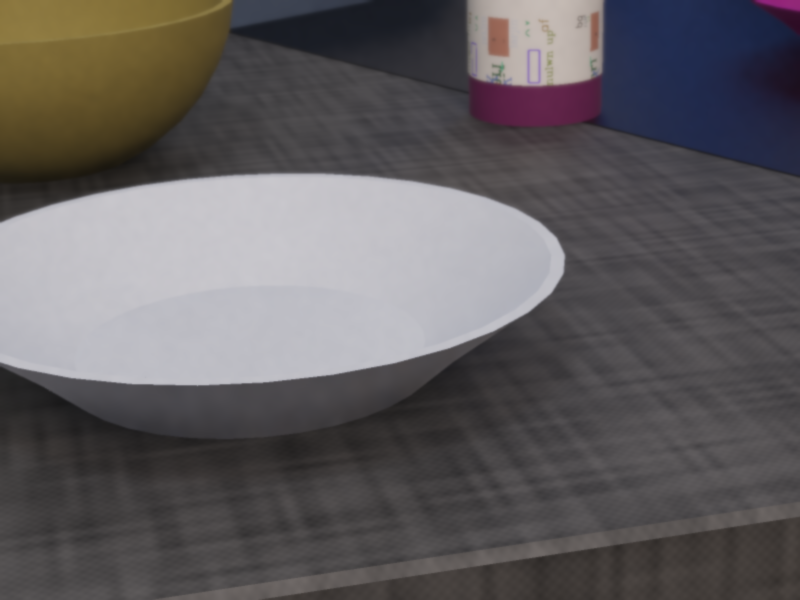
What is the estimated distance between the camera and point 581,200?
49.0 centimetres

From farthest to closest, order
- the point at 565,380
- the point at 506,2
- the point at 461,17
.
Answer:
the point at 461,17 > the point at 506,2 > the point at 565,380

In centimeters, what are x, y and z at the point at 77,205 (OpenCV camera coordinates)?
(-8.3, -2.4, 41.4)

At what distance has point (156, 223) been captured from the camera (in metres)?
0.420

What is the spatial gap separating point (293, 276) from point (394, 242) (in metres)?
0.028

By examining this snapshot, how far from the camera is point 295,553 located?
0.945 feet

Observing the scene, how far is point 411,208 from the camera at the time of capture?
417 mm

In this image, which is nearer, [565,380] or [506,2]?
[565,380]

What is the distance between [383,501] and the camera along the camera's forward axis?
1.005 feet

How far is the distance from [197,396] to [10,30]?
33.0 cm

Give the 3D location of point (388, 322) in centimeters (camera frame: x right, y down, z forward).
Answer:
(-0.3, 0.5, 38.5)

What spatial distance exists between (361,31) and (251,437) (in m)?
0.450

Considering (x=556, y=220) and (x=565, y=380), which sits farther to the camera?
(x=556, y=220)

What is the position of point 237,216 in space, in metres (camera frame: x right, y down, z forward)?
(-0.043, -0.022, 0.426)

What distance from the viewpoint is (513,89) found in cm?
57.2

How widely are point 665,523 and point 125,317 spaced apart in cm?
15.6

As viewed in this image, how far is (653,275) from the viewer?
42.4cm

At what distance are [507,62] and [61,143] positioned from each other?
0.538 feet

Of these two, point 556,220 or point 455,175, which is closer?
point 556,220

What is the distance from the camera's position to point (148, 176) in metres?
0.529

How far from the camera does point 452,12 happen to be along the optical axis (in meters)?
0.798

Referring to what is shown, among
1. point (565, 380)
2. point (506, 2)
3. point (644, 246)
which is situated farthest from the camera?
point (506, 2)

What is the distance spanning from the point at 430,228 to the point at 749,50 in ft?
1.076
